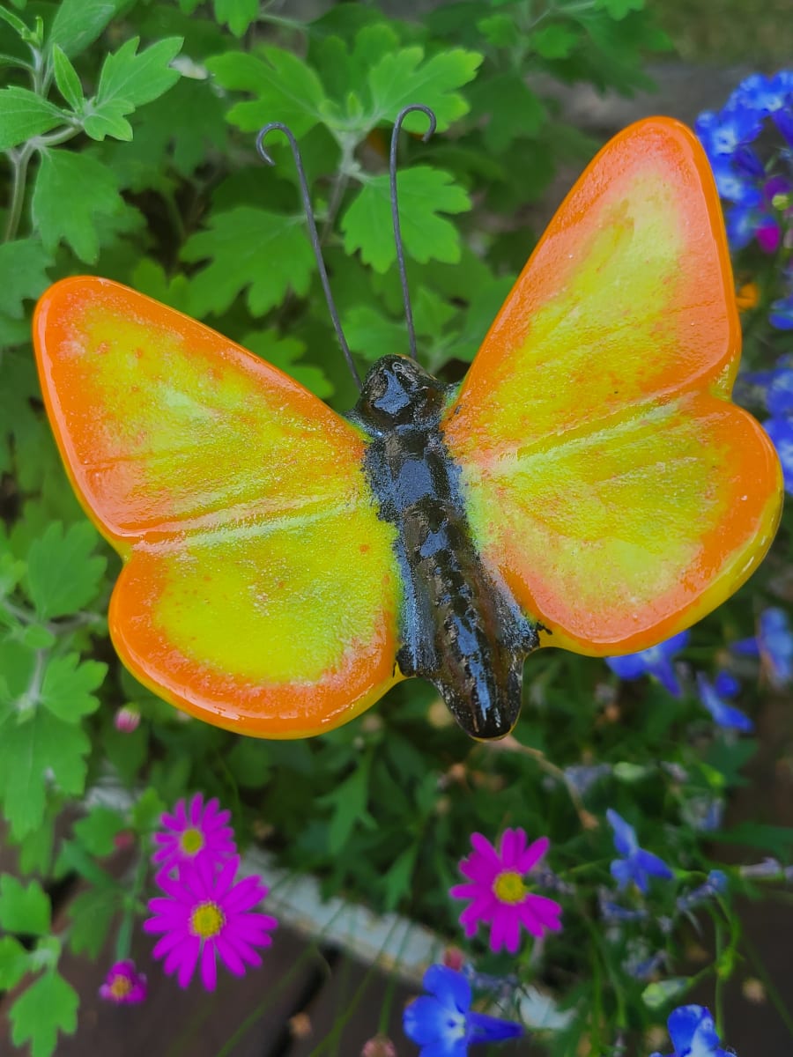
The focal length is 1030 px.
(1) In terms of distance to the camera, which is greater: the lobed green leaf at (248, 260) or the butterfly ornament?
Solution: the lobed green leaf
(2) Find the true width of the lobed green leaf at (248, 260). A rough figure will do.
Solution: 27 millimeters
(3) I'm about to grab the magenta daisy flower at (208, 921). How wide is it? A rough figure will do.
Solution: 25 millimeters
